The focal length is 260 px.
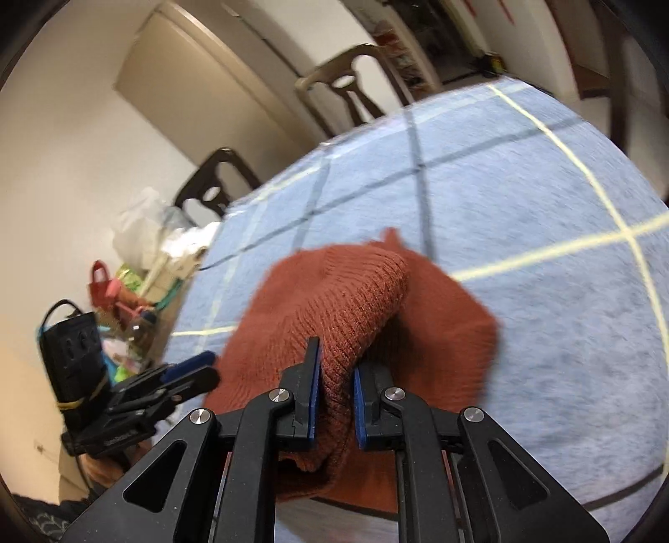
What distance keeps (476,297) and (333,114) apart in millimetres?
1193

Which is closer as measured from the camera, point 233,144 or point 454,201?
point 454,201

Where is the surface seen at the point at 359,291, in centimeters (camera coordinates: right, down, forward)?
(1.2, 0.5, 11.0)

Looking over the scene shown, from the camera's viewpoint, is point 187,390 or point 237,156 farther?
point 237,156

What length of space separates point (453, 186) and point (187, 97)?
1262 mm

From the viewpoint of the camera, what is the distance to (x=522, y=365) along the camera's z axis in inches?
4.09

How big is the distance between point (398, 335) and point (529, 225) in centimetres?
12.5

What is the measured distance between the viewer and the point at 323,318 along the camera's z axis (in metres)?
0.116

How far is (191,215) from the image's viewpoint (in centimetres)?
95.5

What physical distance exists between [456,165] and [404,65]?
9.936 feet

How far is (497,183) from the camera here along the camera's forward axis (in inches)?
7.02

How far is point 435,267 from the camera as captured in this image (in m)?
0.165

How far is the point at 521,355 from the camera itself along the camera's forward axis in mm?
107

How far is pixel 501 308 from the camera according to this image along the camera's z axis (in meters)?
0.129

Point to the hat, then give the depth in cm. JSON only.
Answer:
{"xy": [360, 301], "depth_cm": 10.6}

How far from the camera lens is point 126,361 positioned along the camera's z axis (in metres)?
0.499

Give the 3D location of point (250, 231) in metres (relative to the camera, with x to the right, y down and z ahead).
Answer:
(-0.153, -0.092, 0.461)

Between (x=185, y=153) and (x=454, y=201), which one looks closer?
(x=454, y=201)
